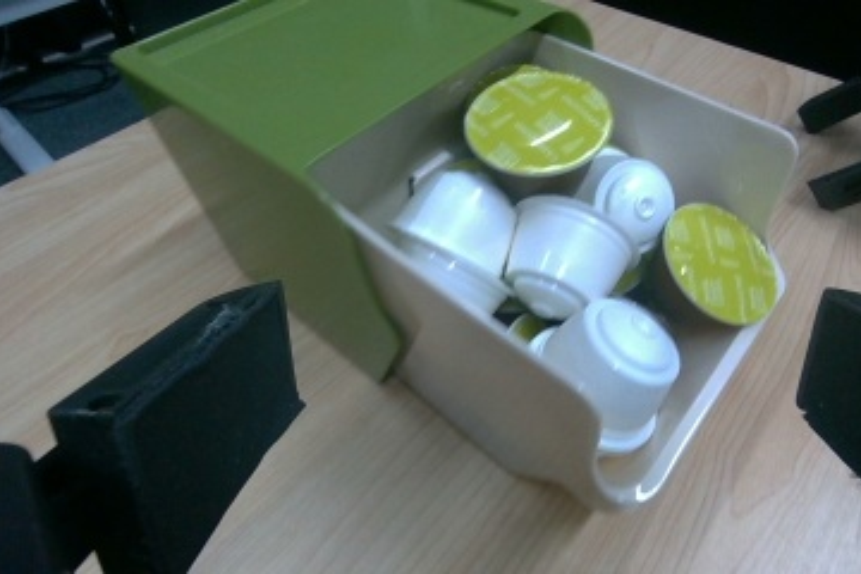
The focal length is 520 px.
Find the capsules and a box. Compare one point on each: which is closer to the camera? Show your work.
Capsules: pixel (572, 245), depth ≈ 18.4 cm
Box: pixel (491, 371), depth ≈ 15.7 cm
Comparison: 15.7 < 18.4
Answer: box
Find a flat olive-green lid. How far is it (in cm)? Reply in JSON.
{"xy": [314, 84], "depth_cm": 19.0}
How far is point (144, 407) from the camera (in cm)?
5.4
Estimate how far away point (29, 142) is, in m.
1.378
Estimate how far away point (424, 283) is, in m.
0.147
